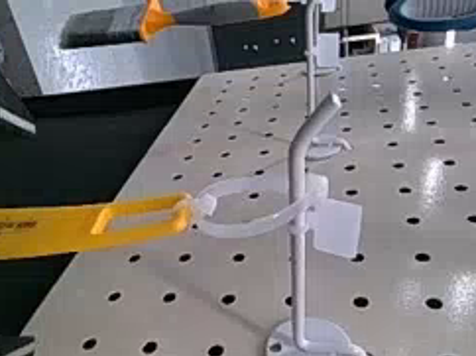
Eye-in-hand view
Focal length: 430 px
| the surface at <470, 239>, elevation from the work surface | 0.0 inches. |
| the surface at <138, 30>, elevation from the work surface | 2.6 inches. |
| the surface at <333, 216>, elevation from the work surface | 2.7 inches. |
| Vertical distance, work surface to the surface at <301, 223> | 2.6 inches. |
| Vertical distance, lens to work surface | 5.5 inches. |
